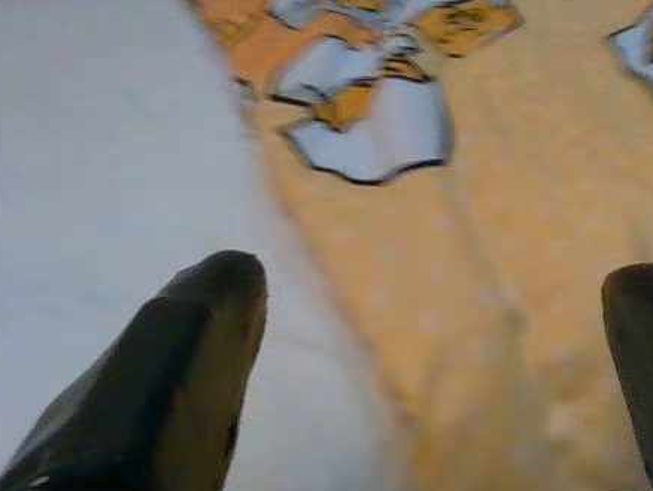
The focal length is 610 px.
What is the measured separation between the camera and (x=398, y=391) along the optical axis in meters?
0.264

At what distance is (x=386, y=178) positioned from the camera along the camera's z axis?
1.173 ft

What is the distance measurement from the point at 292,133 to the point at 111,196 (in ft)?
0.424

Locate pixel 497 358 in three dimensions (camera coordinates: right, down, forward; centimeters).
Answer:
(7.7, 5.1, 26.6)

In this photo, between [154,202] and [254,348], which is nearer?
[254,348]

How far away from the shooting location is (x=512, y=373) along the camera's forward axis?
0.264 meters

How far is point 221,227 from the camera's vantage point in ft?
1.224

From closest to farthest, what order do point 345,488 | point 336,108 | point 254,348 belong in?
1. point 254,348
2. point 345,488
3. point 336,108

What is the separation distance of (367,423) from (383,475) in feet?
0.073

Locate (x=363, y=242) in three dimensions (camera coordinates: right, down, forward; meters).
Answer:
(0.020, -0.002, 0.326)

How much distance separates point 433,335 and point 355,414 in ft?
0.164

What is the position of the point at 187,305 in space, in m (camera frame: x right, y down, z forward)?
(-0.018, 0.008, 0.079)

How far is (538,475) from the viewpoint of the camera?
9.87 inches

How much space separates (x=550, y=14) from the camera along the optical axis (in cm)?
54.3

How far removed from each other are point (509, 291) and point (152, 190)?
0.250 m

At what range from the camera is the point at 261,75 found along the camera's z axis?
1.711 ft

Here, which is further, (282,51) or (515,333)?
(282,51)

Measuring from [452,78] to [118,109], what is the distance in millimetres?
288

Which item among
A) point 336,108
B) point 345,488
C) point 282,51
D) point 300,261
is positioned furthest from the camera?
point 282,51

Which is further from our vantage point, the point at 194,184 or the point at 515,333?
the point at 194,184

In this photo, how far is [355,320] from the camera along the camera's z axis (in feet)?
0.962

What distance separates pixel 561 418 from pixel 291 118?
0.280 metres

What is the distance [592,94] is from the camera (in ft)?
1.320
